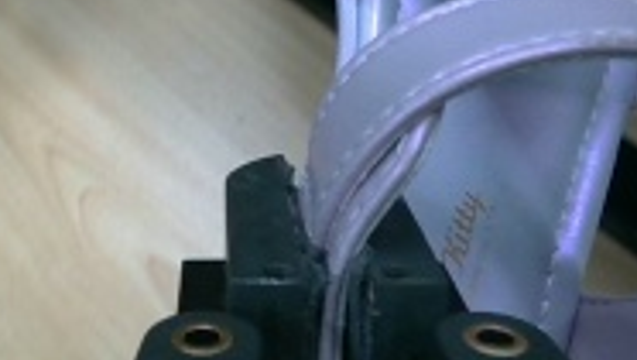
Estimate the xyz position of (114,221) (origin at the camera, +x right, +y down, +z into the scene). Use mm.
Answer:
(-78, 16, 277)

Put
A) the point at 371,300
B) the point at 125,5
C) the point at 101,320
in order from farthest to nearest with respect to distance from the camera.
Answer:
the point at 125,5 > the point at 101,320 > the point at 371,300

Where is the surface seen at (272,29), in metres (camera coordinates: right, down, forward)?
(-0.021, -0.065, 0.321)

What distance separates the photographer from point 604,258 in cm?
26.0

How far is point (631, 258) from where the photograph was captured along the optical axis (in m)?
0.259

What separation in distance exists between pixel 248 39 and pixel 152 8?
1.99 inches

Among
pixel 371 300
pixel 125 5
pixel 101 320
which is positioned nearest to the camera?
pixel 371 300

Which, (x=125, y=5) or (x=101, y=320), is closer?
(x=101, y=320)

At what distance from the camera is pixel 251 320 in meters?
0.079

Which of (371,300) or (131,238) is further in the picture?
(131,238)

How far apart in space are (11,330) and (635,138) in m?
0.234

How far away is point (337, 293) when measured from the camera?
8.8 centimetres

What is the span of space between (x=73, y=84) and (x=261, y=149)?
0.092 meters

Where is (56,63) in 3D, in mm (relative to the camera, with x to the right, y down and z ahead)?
(-117, -52, 320)

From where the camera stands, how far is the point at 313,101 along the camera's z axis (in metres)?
0.299

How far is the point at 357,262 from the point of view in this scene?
88 millimetres

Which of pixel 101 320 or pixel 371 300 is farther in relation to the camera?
pixel 101 320

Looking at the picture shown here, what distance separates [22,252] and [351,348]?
219 millimetres

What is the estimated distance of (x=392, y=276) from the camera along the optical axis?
81 millimetres

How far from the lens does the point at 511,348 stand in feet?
0.239

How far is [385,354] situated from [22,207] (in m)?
0.237

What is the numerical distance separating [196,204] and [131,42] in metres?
0.090

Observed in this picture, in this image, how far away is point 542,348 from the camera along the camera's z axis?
0.073m
